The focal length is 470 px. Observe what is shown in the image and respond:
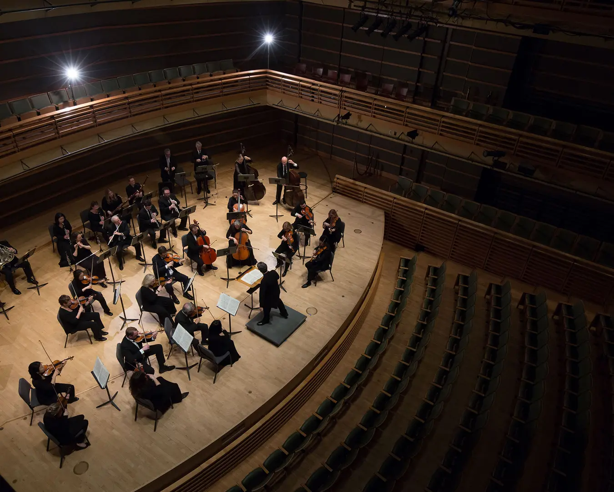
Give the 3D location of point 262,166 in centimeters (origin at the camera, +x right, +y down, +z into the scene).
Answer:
(-146, -258, 1523)

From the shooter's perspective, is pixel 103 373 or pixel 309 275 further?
pixel 309 275

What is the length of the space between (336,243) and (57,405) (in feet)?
21.6

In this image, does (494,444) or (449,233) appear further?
(449,233)

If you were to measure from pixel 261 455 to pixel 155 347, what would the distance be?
99.3 inches

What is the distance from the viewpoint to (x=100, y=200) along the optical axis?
41.9 feet

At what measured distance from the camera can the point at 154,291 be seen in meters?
8.75

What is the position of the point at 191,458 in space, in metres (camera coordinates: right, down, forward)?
(-1.71, 3.14, 6.89)

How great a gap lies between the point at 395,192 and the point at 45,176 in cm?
941

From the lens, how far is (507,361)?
9.70 m

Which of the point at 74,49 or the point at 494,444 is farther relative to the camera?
the point at 74,49

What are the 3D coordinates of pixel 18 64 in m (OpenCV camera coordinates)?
(-6.70, -4.20, 10.85)

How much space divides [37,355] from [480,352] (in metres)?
8.59

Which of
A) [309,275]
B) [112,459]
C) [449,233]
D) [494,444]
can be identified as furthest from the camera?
[449,233]

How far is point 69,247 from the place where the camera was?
1020 cm

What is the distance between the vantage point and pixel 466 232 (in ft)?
39.8

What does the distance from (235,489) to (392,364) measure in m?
4.18

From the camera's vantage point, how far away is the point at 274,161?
15.8 meters

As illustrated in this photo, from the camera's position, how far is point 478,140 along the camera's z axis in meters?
11.6

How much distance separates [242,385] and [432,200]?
775cm

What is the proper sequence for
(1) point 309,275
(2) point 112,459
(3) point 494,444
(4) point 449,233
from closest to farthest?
(2) point 112,459 → (3) point 494,444 → (1) point 309,275 → (4) point 449,233

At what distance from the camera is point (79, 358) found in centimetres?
829

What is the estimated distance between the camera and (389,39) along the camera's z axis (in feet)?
45.2
